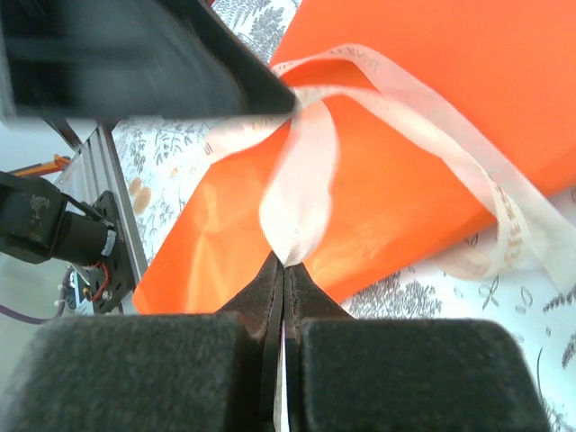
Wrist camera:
The spot at pixel x=545, y=271 is at a depth of 20 centimetres.
The depth gap between the spot at pixel x=398, y=262 and the farther spot at pixel x=94, y=145 is 44 centimetres.
The image puts the spot at pixel x=543, y=220 at a depth of 19 centimetres.
From where the picture was taken, the spot at pixel x=545, y=373 is about 18 centimetres away.
The distance from the camera to the spot at pixel x=143, y=87 is 12 centimetres.
Measured from the camera, the spot at pixel x=88, y=295 is 45 centimetres away.
